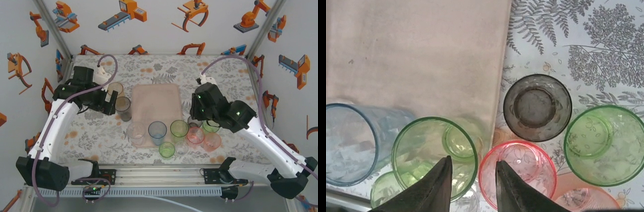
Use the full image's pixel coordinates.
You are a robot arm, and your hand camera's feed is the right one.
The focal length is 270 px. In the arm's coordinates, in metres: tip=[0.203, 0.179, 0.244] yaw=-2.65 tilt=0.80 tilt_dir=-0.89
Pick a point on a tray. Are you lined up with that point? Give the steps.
Tray: at (417, 41)
Spot straight below the gripper: (508, 130)
Gap right in the picture ≈ -0.130 m
Gap up in the picture ≈ 0.124 m
Picture right, in the arm's axes = (cos(yaw), sin(yaw)) = (cos(-2.65), sin(-2.65)) = (-0.882, -0.472)
Picture up, in the arm's axes = (-sin(yaw), cos(yaw)) = (0.472, -0.882)
Move = gap right × picture right + gap up × picture up = -0.130 × (-0.882, -0.472) + 0.124 × (0.472, -0.882) = (0.173, -0.048) m
New position = tip + move = (0.203, 0.179) + (0.173, -0.048) = (0.376, 0.131) m
Length of the move = √(0.173² + (-0.048)²) = 0.180 m
Lined up (within 0.02 m)? 0.180 ≥ 0.02, so no
